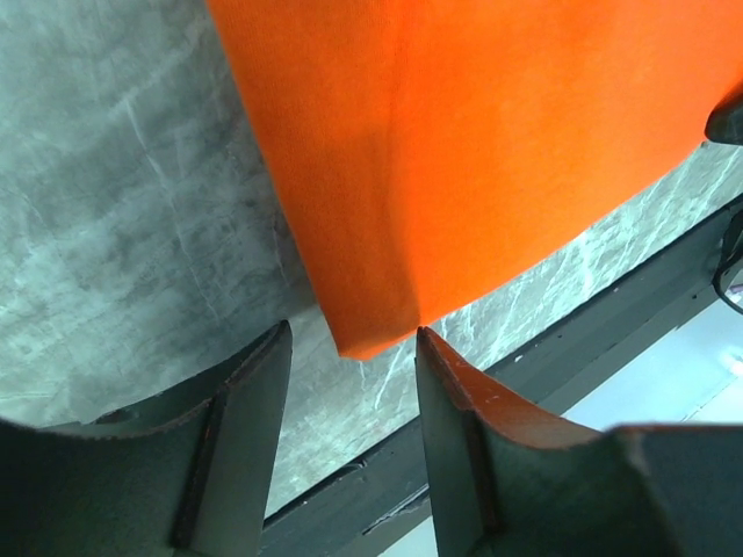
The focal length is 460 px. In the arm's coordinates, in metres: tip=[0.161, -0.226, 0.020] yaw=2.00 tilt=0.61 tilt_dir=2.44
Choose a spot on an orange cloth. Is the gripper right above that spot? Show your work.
Orange cloth: at (445, 139)
Going straight down, the gripper lands at: (342, 324)
Offset right in the image ~ 0.037 m
Offset up in the image ~ 0.057 m
Image right, in the arm's axes = (cos(yaw), sin(yaw)) = (cos(2.00), sin(2.00)) = (-0.416, 0.909)
Image up, in the arm's axes = (-sin(yaw), cos(yaw)) = (-0.909, -0.416)
Move = offset right * image right + offset up * image up = 0.037 * (-0.416, 0.909) + 0.057 * (-0.909, -0.416) = (-0.067, 0.010) m
New position = tip + move = (0.161, -0.226) + (-0.067, 0.010) = (0.094, -0.216) m
Length of the move = sqrt((-0.067)**2 + 0.010**2) = 0.068 m
Lined up (within 0.02 m)? 0.068 >= 0.02, so no
